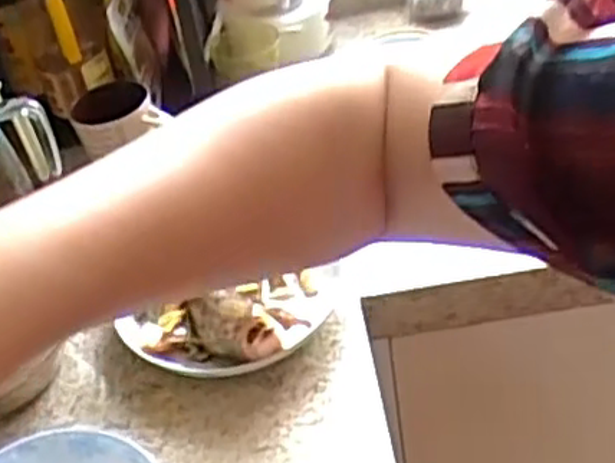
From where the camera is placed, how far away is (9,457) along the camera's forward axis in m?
0.702

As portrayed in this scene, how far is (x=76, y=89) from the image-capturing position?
3.438 feet

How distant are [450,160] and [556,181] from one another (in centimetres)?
4.7

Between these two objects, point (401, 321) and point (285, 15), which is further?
point (285, 15)

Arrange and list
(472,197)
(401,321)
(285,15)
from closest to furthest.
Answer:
(472,197) → (401,321) → (285,15)

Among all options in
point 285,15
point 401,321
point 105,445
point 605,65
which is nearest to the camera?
point 605,65

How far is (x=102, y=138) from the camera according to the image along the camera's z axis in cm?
97.1

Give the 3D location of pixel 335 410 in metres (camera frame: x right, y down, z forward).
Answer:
(0.023, 0.151, 0.764)

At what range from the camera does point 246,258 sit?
12.62 inches

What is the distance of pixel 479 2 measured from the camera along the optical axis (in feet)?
4.256

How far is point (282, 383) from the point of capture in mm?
783

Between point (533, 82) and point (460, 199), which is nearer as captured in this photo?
point (533, 82)

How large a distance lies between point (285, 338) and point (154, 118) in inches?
12.47

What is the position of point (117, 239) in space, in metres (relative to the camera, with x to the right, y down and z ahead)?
(-0.061, 0.003, 0.281)

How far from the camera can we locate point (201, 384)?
784mm

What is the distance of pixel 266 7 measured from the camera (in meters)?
1.147

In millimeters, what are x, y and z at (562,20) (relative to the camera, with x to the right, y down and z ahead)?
(82, -68, 296)

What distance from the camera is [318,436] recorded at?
0.743 meters

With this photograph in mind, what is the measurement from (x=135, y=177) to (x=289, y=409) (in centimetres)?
47.1

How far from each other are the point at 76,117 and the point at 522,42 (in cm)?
72.4

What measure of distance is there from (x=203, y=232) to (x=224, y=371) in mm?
478

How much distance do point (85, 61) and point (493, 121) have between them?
844 mm
